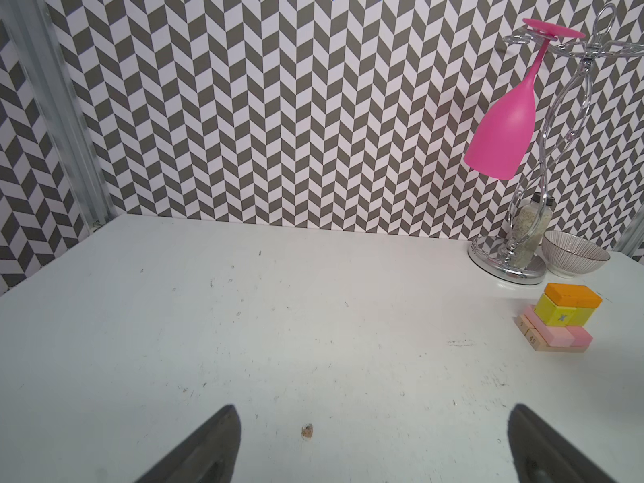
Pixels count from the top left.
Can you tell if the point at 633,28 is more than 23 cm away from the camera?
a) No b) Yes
b)
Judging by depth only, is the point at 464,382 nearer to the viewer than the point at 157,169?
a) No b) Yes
b)
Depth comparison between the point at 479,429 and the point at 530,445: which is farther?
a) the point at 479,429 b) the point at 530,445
a)
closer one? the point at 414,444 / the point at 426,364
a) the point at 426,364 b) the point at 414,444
b)
